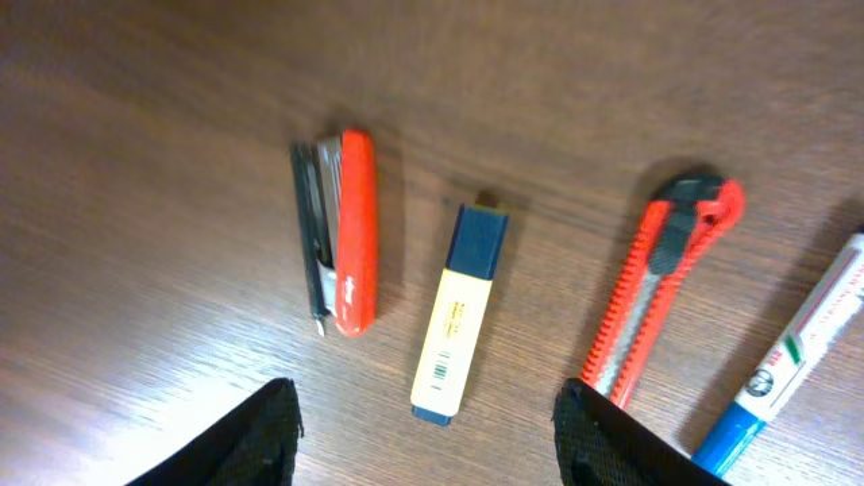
[request] How far in the gripper's pointing direction does the yellow highlighter located at 481,222 lie beyond the fingertips? Tell me briefly.
[reply] About 124 millimetres along the axis.
[request] How do I get my jaws over to the red utility knife located at 334,162? Need all three directions. Reply in plain English.
[reply] 50 millimetres to the left, 11 millimetres up and 149 millimetres forward to reach the red utility knife located at 334,162.
[request] does the gripper need to shift right to line up with the yellow highlighter located at 481,222
[reply] Yes
